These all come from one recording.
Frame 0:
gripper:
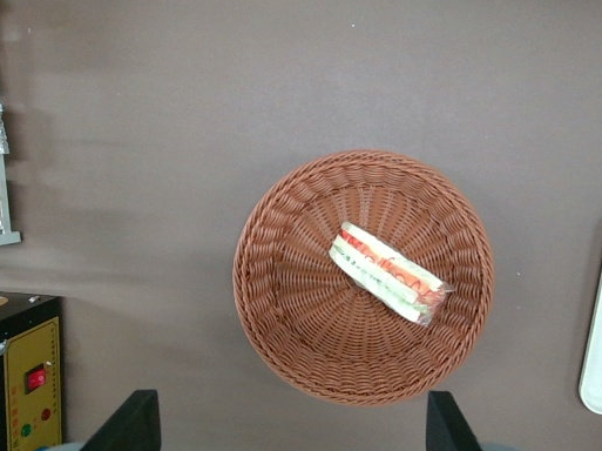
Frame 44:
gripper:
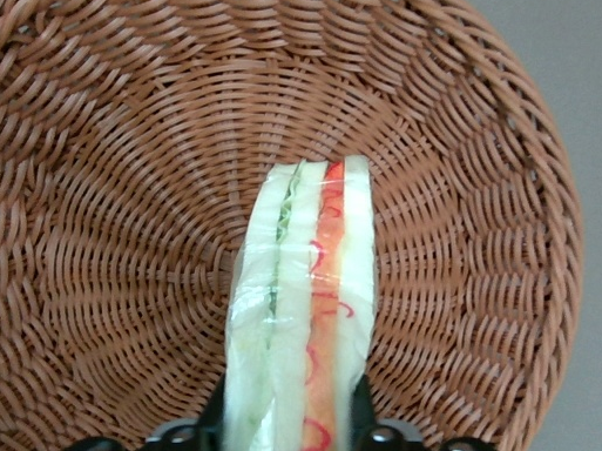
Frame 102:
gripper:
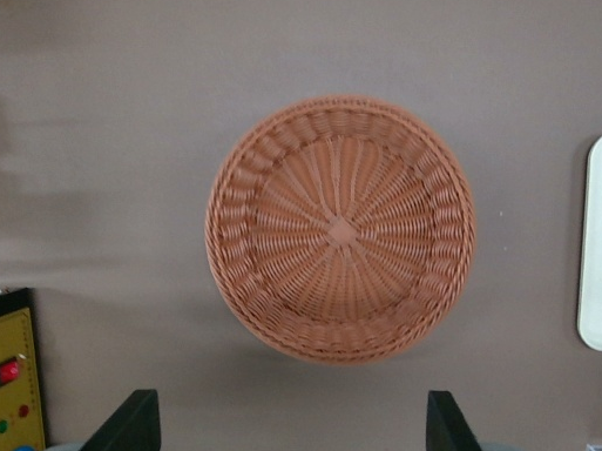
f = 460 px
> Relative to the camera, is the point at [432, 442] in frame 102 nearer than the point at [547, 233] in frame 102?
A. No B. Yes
B
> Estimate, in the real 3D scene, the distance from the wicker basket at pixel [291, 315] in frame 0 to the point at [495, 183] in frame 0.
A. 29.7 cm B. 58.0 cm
A
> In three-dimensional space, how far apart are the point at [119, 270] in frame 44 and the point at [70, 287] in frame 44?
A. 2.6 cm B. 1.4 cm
A
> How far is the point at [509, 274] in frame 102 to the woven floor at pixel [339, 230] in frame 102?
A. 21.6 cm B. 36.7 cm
A
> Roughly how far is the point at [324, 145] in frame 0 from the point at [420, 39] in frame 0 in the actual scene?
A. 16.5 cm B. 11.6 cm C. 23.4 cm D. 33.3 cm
A
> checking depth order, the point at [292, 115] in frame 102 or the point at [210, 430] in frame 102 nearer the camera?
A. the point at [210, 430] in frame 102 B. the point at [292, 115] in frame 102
B
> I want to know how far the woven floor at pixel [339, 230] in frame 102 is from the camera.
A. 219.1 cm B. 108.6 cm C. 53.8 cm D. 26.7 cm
C
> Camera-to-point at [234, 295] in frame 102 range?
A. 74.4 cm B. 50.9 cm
B
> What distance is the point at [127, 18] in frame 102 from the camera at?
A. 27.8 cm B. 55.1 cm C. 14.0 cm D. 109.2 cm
B
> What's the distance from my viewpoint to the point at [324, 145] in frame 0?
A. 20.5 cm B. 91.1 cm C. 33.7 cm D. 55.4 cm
D
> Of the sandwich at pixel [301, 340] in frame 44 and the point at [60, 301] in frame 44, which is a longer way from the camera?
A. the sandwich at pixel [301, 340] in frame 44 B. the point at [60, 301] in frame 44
B
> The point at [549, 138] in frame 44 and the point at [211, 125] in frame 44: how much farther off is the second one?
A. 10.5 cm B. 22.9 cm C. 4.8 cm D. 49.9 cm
C
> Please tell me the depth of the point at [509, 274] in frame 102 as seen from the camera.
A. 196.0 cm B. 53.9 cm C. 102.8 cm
B
